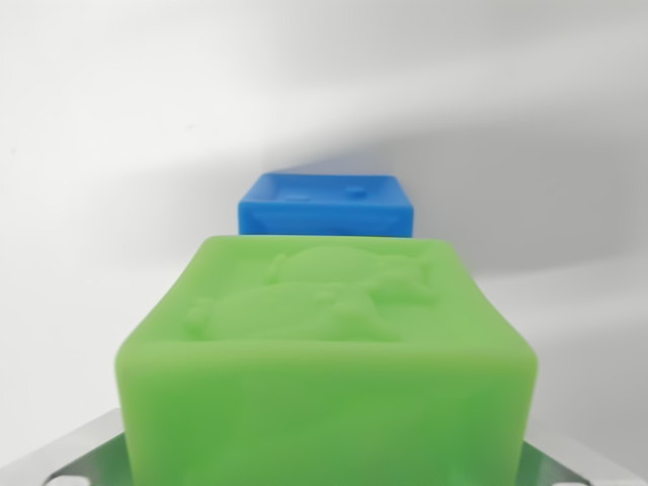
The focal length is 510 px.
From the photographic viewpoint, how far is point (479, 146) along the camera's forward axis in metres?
0.199

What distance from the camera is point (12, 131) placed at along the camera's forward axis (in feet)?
0.659

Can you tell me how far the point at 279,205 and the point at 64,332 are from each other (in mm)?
135

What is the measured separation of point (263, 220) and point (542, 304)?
0.130m

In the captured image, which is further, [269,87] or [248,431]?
[269,87]

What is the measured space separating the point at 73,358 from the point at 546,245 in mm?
210

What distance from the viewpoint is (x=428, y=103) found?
0.195 m

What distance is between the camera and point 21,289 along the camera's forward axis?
0.221 m

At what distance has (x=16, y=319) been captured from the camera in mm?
226

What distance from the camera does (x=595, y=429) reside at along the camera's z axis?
23.6cm

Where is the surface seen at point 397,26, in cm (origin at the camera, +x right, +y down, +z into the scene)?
(2.4, -7.9, 18.7)

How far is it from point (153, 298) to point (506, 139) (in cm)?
15.9

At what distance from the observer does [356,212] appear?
0.155m

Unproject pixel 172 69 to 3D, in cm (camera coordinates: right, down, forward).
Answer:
(-5.9, -6.6, 19.3)

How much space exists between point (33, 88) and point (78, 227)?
2.18 inches

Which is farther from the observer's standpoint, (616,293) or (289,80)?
(616,293)

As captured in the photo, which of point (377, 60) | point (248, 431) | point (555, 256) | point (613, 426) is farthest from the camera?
point (613, 426)

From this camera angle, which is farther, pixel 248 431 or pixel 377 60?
pixel 377 60

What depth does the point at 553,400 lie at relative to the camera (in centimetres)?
23.2

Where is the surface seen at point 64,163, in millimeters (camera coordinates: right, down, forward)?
(-106, -32, 204)

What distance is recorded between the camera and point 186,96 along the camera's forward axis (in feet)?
0.642

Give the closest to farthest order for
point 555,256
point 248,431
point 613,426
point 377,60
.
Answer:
point 248,431 → point 377,60 → point 555,256 → point 613,426
